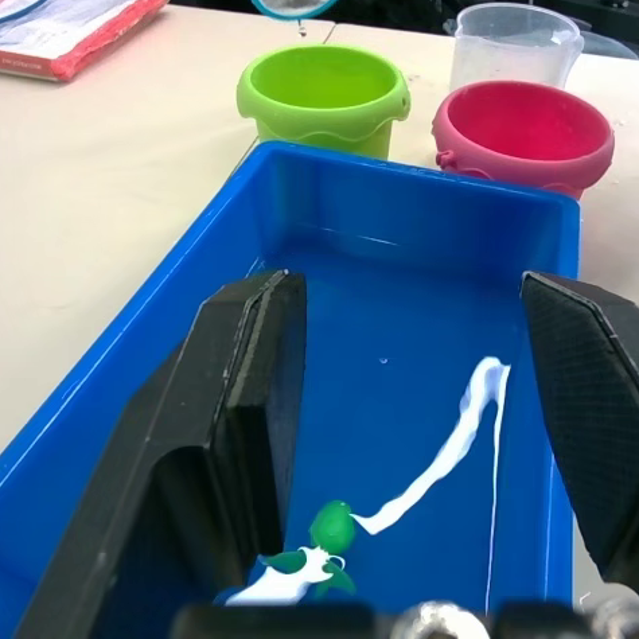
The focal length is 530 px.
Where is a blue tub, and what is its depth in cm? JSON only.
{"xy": [413, 256], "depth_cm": 33.1}
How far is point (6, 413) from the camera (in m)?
0.260
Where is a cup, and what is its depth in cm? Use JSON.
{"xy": [335, 97], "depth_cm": 40.5}
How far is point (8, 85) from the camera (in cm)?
54.5
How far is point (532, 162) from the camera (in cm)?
30.6
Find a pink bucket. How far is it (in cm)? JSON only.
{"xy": [533, 135], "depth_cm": 38.4}
